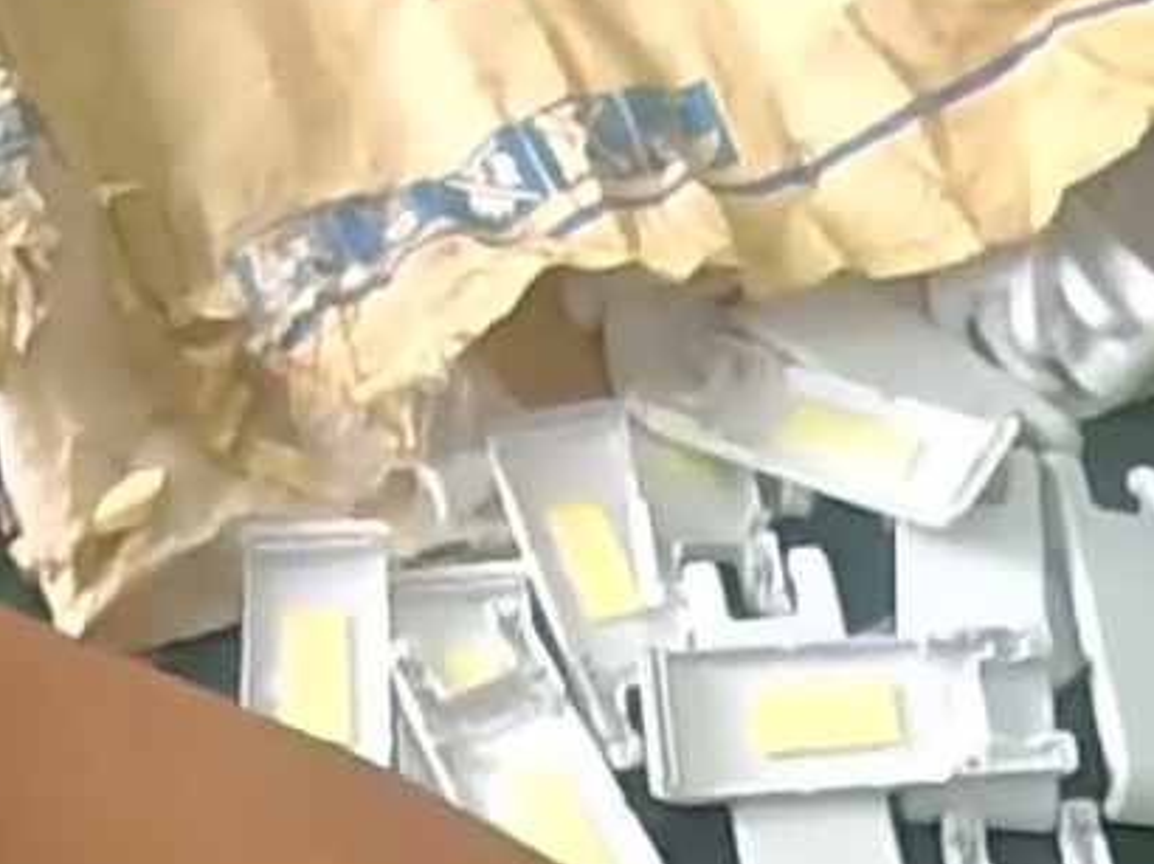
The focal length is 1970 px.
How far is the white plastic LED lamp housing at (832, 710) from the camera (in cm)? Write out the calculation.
Endpoints: (646, 764), (1071, 734)
True size ≈ 10.7 cm
Size in pixels = √((1071 − 646)² + (764 − 734)²) = 426 px
Distance from the camera = focal length × true size ÷ size in pixels = 1970 × 10.7 ÷ 426 = 49.5 cm
